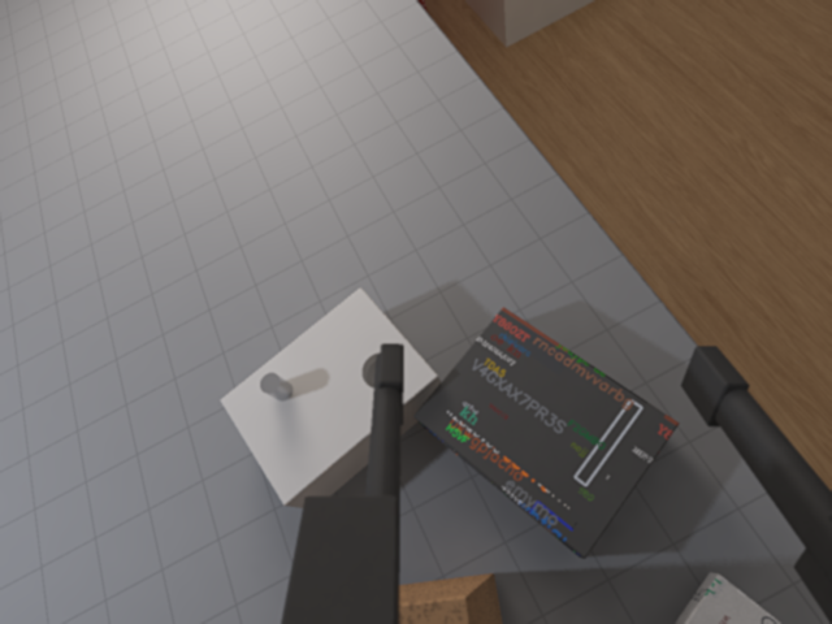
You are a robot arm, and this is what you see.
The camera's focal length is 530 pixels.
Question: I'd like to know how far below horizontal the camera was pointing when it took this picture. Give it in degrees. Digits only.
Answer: 64

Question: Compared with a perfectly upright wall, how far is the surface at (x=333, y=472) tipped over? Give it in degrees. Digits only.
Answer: 1

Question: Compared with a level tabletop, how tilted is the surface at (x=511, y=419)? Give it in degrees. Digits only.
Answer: 0

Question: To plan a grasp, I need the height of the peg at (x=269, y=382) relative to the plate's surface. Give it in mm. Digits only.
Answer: 17

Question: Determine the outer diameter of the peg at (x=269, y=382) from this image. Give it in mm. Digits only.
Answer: 11

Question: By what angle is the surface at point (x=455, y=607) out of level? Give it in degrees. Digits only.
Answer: 0

